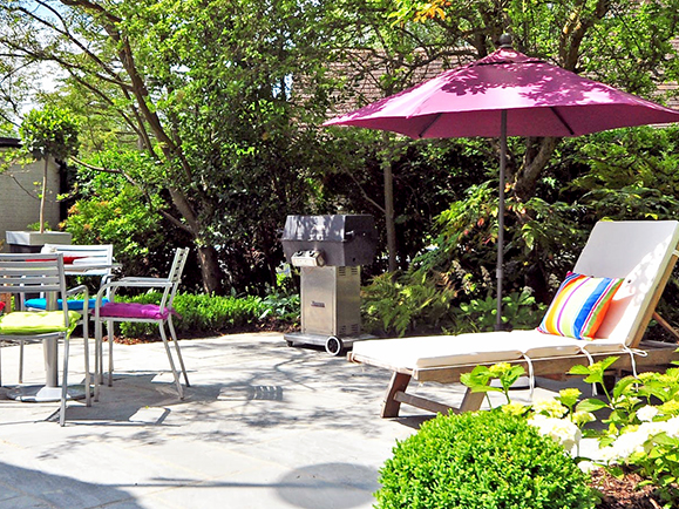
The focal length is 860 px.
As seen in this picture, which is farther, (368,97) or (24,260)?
(368,97)

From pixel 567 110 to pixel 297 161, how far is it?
3.60 m

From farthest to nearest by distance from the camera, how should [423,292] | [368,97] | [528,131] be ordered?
[368,97] → [423,292] → [528,131]

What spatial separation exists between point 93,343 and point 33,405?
8.34ft

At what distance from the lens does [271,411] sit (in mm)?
4794

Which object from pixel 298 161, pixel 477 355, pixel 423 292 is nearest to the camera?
pixel 477 355

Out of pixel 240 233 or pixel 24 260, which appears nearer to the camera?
pixel 24 260

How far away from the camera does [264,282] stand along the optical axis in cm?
970

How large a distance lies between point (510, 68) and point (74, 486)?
3.66m

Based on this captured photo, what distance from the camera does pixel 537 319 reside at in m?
7.16

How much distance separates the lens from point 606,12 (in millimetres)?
7497

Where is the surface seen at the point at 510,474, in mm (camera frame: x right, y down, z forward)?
(433, 560, 2212)

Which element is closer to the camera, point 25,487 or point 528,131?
point 25,487

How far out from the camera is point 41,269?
14.6 feet

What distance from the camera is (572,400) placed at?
2895mm

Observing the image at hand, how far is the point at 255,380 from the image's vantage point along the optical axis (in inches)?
226

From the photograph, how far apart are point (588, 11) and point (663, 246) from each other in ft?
10.4

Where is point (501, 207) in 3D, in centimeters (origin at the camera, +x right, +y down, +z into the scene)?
(110, -33, 602)

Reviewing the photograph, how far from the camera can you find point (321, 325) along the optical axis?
7.18 metres

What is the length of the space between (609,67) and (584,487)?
6.44 metres

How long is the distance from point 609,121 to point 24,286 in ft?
13.1

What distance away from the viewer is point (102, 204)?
10.0 metres

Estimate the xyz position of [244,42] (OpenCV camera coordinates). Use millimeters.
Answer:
(-879, -1945, 7898)
